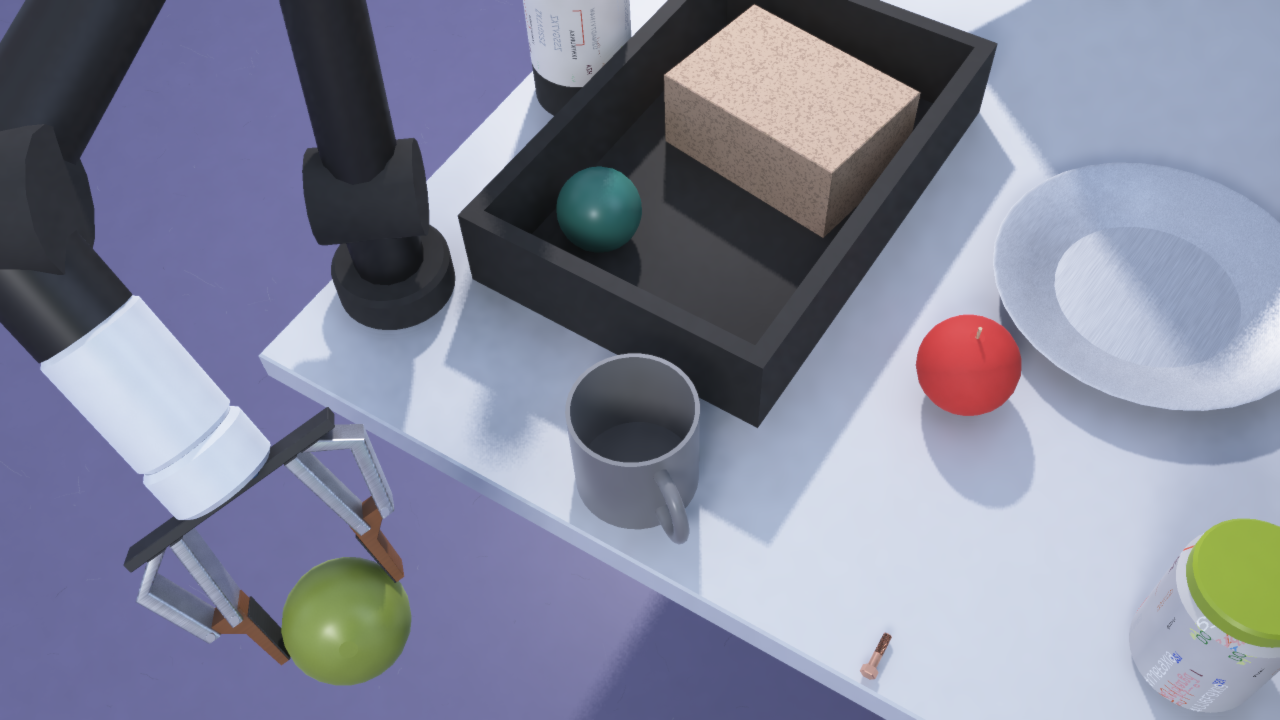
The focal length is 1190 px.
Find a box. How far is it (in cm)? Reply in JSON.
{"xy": [788, 117], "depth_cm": 92.4}
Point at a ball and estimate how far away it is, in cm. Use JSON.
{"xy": [599, 209], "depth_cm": 89.8}
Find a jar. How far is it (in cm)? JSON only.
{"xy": [1214, 619], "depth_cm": 64.9}
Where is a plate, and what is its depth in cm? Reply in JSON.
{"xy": [1146, 284], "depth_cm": 91.1}
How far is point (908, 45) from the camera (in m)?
1.00
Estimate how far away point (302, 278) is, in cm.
189.7
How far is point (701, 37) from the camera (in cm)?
107.2
